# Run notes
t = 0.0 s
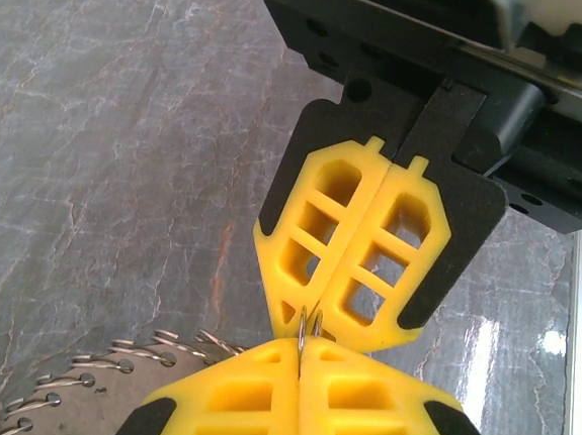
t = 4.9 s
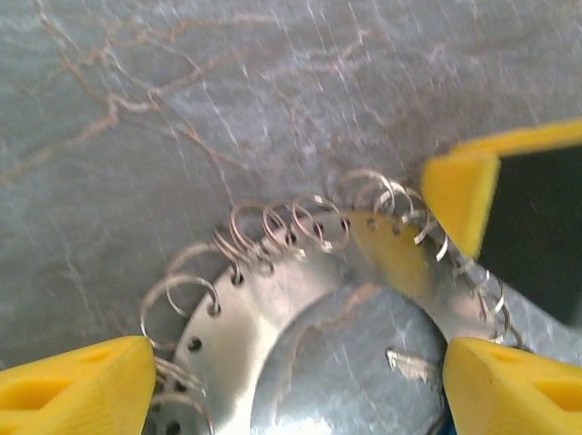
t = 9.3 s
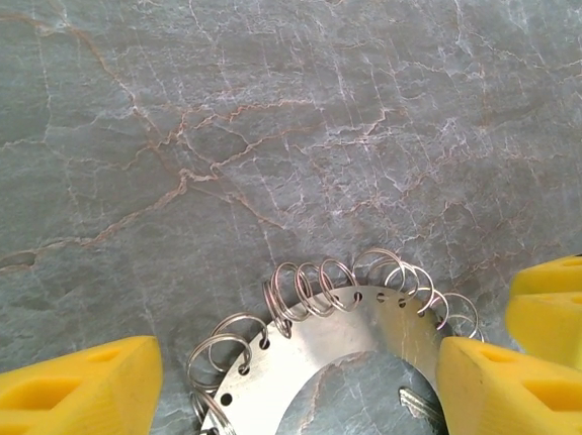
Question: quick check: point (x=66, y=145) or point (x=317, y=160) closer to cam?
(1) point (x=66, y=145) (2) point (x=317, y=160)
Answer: 1

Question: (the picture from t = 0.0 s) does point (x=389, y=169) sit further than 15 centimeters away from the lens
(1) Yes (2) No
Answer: 2

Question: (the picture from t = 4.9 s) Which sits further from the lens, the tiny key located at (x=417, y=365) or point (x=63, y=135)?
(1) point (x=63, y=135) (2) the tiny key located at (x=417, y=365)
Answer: 2

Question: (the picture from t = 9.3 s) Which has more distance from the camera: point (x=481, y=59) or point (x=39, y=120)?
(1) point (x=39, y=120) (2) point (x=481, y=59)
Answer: 2

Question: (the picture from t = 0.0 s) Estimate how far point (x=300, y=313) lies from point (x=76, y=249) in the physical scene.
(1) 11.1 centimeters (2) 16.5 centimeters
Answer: 2

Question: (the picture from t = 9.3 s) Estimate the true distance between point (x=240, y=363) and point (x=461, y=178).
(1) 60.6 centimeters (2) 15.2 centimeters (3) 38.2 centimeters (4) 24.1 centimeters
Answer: 2

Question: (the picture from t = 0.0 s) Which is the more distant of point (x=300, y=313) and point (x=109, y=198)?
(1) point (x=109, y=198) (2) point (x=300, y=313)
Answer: 1

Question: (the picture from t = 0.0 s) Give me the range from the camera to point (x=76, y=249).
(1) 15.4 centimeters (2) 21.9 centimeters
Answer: 2

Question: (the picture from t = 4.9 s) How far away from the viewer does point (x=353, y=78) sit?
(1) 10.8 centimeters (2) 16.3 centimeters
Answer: 2

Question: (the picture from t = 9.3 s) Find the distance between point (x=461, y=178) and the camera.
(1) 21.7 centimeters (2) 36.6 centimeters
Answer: 1

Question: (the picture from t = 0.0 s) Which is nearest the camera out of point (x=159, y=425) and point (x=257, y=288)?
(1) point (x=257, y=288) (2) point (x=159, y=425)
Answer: 2

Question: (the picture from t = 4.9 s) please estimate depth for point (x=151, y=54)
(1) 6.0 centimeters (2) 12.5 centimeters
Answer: 2

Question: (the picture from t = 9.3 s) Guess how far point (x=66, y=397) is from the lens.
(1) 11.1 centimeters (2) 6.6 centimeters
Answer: 2

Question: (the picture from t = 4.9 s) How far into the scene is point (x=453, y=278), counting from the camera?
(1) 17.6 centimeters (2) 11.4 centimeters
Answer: 1

